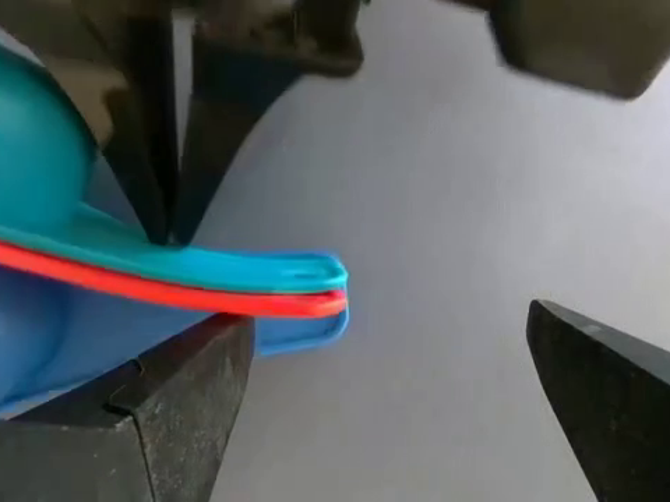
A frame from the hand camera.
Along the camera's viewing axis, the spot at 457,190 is 154 mm out.
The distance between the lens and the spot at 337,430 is 132 mm.
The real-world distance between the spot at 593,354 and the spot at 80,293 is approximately 132 mm.
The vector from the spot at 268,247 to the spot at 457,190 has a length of 66 mm.
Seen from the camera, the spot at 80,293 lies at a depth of 135 mm.
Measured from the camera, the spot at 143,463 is 63 mm away.
